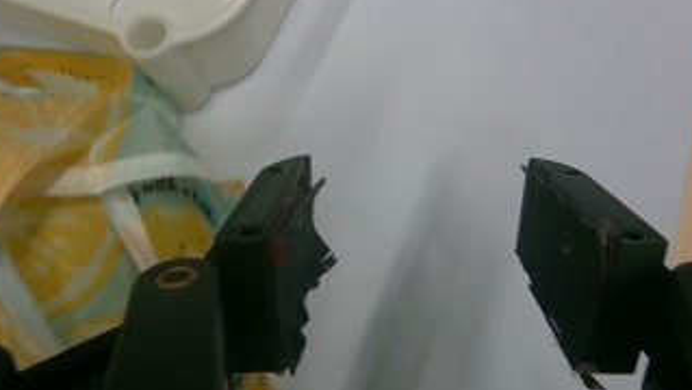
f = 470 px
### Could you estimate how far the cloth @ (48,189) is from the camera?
approximately 11 cm

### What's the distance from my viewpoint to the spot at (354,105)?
approximately 18 cm

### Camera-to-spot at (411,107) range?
approximately 18 cm

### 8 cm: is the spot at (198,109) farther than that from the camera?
yes

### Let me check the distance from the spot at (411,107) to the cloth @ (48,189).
approximately 12 cm

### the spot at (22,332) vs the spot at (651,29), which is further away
the spot at (651,29)

